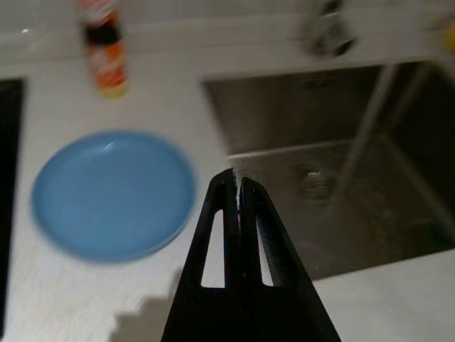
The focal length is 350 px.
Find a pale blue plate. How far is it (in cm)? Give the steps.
Position in the image: (115, 184)
Opposite edges: (32, 208), (194, 184)
Size in pixels = sqrt((194 - 32)^2 + (208 - 184)^2) = 164 px
Actual size: about 20.0 cm
Depth = focal length * actual size / size in pixels = 350 * 20.0 / 164 = 42.7 cm
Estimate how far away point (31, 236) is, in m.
0.417
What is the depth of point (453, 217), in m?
0.722
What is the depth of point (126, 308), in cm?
37.3
